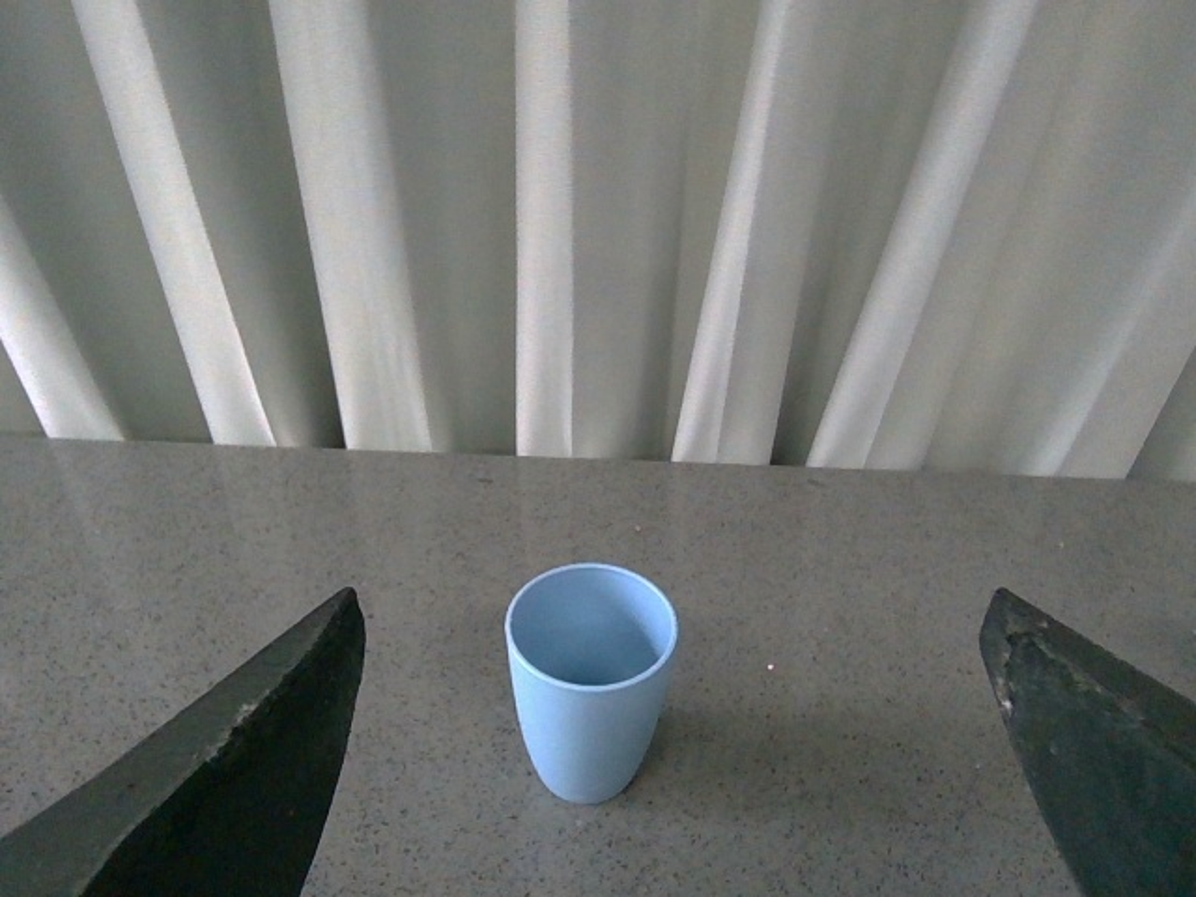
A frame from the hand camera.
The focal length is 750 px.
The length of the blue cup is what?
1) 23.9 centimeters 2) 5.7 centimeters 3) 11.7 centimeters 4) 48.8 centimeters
3
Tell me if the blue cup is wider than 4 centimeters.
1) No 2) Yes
2
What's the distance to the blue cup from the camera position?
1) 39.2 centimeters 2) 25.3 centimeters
1
